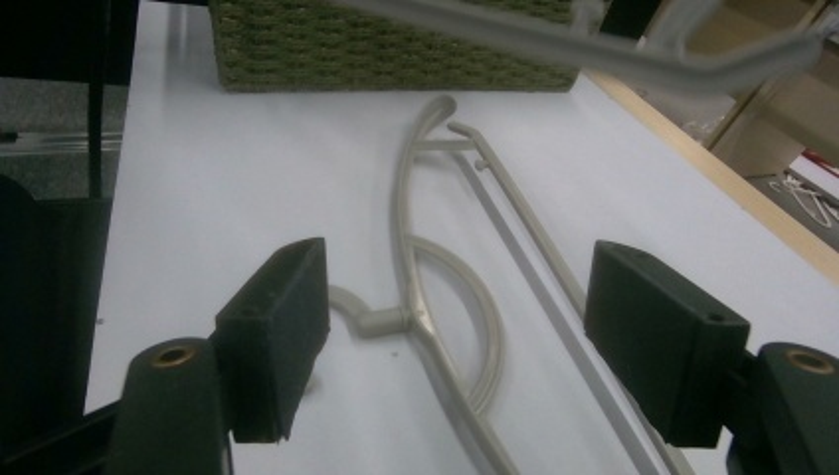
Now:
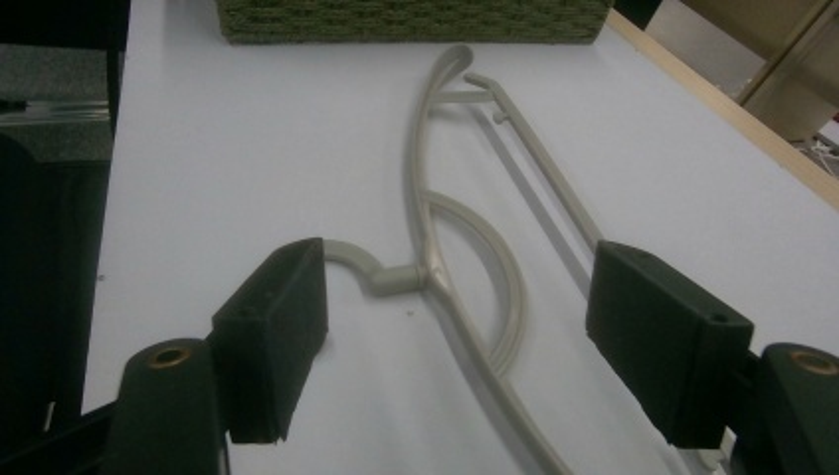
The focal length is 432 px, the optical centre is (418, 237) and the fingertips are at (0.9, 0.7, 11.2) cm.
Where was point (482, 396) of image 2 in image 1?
[461, 434]
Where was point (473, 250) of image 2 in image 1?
[456, 293]
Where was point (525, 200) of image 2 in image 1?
[505, 245]
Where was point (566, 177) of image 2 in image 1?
[544, 222]
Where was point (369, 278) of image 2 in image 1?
[356, 320]
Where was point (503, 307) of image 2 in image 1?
[483, 349]
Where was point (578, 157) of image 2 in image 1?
[555, 202]
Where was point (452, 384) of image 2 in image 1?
[433, 423]
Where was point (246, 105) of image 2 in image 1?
[241, 152]
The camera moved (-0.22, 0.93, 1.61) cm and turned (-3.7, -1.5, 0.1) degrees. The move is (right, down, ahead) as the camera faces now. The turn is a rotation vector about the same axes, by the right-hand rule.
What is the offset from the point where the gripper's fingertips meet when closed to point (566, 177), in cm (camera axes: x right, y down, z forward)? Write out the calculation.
Same point in image 1: (544, 222)
Lens distortion: small, but the shift is too small to rely on once the turn is undone
Depth by eye ≈ 30.9 cm
Right of the camera = (x - centre x) · depth / focal length = (566 - 418) · 30.9 / 432 = 10.6 cm
Down from the camera = (y - centre y) · depth / focal length = (177 - 237) · 30.9 / 432 = -4.3 cm
From the fingertips = (right, down, depth) - fingertips = (10.6, -4.3, 30.9) - (0.9, 0.7, 11.2) = (9.7, -5.0, 19.7) cm
Between the fingers? no
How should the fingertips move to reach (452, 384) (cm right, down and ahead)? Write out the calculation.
Same point in image 1: (433, 423)
Lens distortion: small
Corrected for the turn = (433, 423) rotated by (3.7, 1.5, -0.1) degrees = (444, 391)
Parallax in x = 444 - 452 = -8 px, too small to triangulate
Depth by eye ≈ 19.6 cm
Right of the camera = (x - centre x) · depth / focal length = (452 - 418) · 19.6 / 432 = 1.5 cm
Down from the camera = (y - centre y) · depth / focal length = (384 - 237) · 19.6 / 432 = 6.7 cm
From the fingertips = (right, down, depth) - fingertips = (1.5, 6.7, 19.6) - (0.9, 0.7, 11.2) = (0.6, 6.0, 8.4) cm
Between the fingers? no
